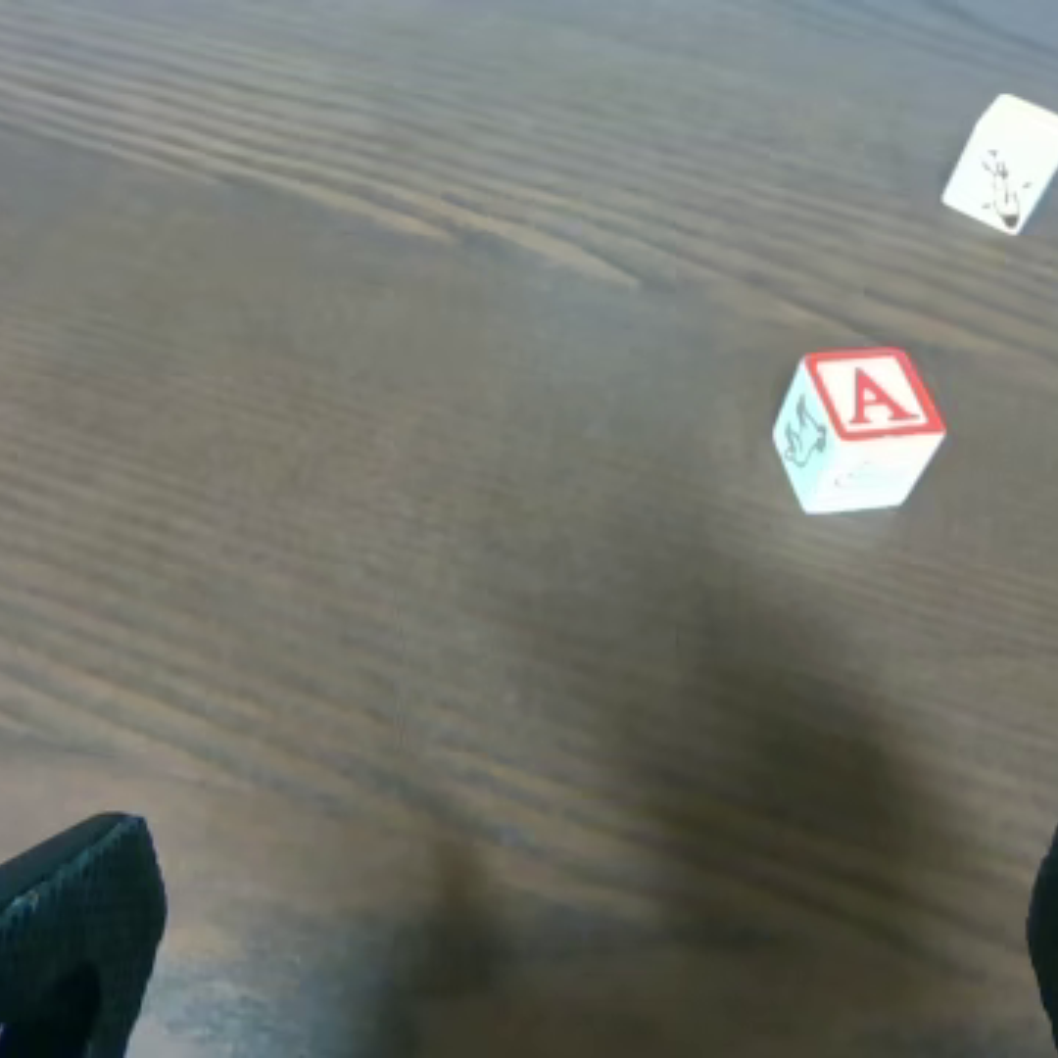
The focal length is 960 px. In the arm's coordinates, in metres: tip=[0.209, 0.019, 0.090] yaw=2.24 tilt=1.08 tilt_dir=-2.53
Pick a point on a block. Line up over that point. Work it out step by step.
Block: pixel (859, 430)
Going straight down, the gripper lands at: (515, 1027)
Error right in the image ~ 0.074 m
Error up in the image ~ 0.128 m
Image right, in the arm's axes = (cos(yaw), sin(yaw)) = (cos(2.24), sin(2.24)) = (-0.620, 0.784)
Image up, in the arm's axes = (-sin(yaw), cos(yaw)) = (-0.784, -0.620)
Move = error right * image right + error up * image up = 0.074 * (-0.620, 0.784) + 0.128 * (-0.784, -0.620) = (-0.146, -0.021) m
Target = tip + move = (0.209, 0.019) + (-0.146, -0.021) = (0.063, -0.002) m
Length of the move = sqrt((-0.146)**2 + (-0.021)**2) = 0.148 m
Lined up before the move (within 0.02 m)? 0.148 >= 0.02, so no
